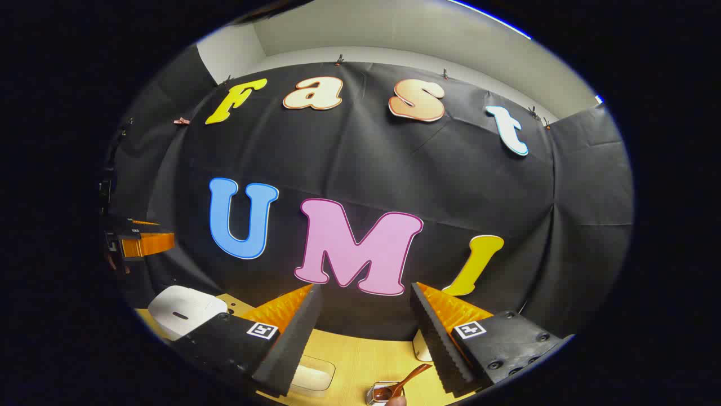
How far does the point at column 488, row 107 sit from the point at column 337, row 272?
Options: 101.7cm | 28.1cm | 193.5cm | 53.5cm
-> 101.7cm
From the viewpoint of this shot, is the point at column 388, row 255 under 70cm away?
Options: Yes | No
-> Yes
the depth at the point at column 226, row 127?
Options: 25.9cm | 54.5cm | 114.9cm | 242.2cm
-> 54.5cm
